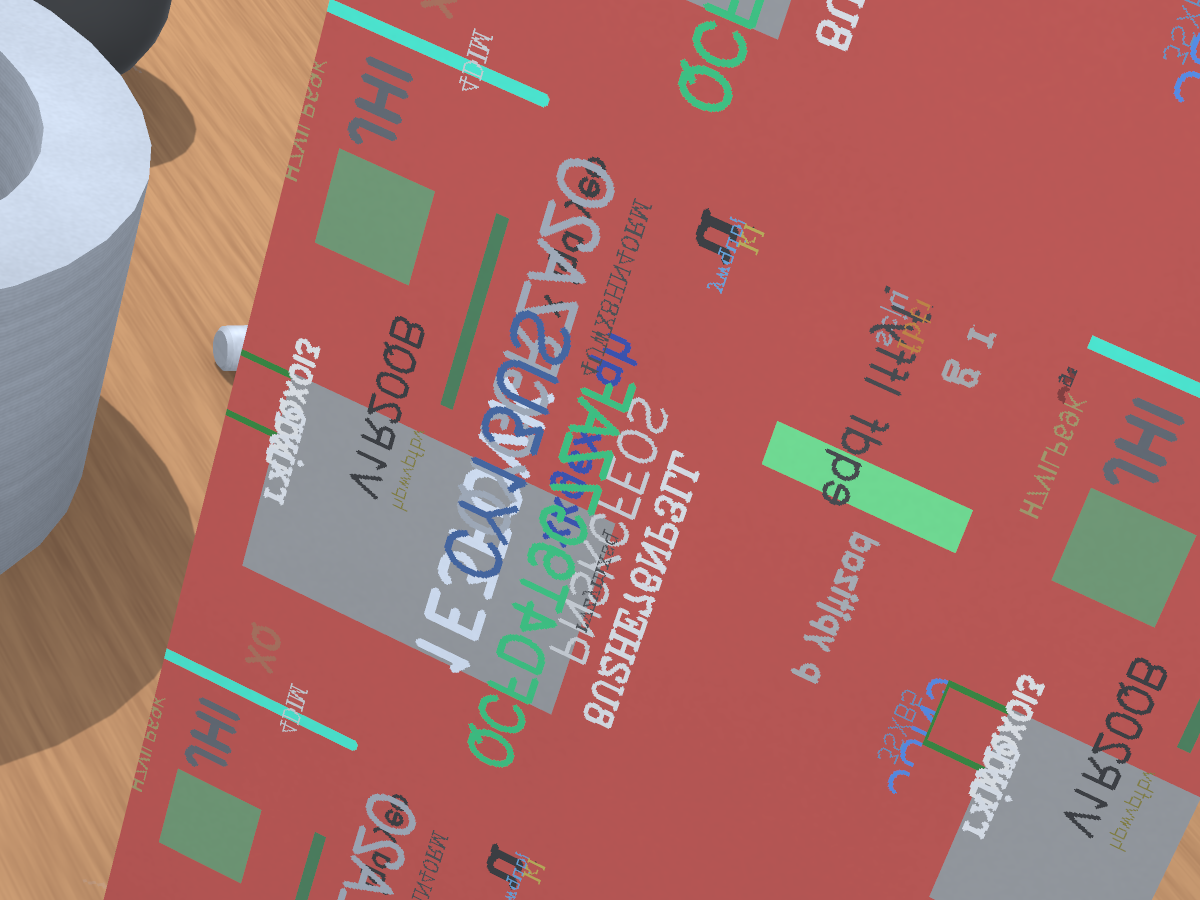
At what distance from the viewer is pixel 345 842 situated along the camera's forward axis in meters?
0.31

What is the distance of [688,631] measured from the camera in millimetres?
287

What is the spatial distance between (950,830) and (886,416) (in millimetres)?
40

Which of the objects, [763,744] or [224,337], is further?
[224,337]

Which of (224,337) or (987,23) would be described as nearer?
(987,23)

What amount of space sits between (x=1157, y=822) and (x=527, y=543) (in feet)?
0.20

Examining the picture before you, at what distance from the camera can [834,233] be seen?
0.27m

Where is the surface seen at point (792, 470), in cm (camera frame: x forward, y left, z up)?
(27.6, -1.6, -0.2)

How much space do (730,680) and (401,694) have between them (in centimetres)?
3.3

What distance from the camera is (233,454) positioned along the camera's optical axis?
0.976 ft

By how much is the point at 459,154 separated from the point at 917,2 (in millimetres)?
44

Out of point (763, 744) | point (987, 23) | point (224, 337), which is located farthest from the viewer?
point (224, 337)

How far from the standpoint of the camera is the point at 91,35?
0.51m

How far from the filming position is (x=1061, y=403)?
264 millimetres

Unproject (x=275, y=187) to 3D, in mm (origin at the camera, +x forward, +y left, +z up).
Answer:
(527, 53, 43)

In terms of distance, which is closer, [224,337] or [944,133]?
[944,133]

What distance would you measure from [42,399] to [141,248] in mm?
94

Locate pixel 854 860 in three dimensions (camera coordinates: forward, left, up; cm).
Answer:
(29.1, -2.3, -3.7)

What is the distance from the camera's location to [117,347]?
0.47m

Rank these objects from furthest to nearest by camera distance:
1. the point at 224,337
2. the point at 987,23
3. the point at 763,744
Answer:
the point at 224,337
the point at 763,744
the point at 987,23

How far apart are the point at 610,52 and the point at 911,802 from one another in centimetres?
7.2

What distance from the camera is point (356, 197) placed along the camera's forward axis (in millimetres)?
281

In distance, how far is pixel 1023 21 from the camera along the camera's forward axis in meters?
0.25
